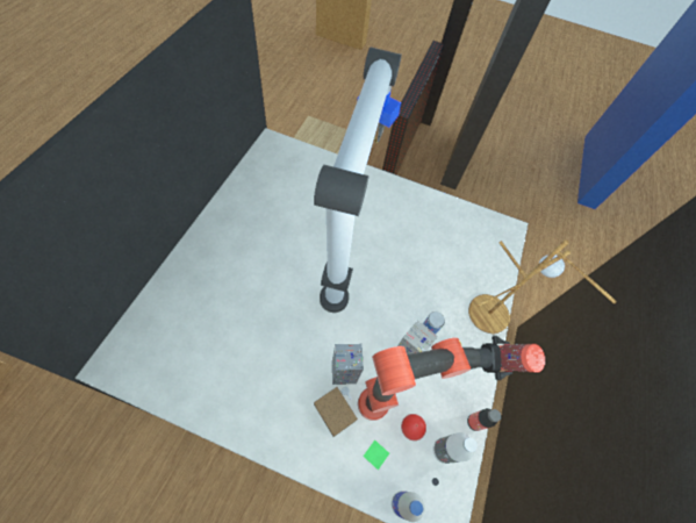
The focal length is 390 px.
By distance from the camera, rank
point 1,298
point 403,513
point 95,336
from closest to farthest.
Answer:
point 1,298 < point 403,513 < point 95,336

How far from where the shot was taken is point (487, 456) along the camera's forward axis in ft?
6.101

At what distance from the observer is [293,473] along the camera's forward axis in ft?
3.379

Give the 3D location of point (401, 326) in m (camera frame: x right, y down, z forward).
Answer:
(0.175, 0.212, 1.262)

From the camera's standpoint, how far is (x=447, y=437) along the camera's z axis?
995 millimetres

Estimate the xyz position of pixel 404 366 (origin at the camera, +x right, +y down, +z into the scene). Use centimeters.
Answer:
(11.0, 20.3, 74.0)

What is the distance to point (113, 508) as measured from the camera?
1.640 m

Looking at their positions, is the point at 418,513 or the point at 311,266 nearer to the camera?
the point at 418,513

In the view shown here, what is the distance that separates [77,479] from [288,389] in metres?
1.271

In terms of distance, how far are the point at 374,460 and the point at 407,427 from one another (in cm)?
12.9

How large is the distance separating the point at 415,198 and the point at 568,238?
1582mm

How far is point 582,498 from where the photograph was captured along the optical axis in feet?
3.788

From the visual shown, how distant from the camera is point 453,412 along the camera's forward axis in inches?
44.96

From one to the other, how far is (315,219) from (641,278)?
113.7cm

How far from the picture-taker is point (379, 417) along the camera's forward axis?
3.560ft

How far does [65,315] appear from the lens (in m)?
0.981

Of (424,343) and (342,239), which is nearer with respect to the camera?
(342,239)

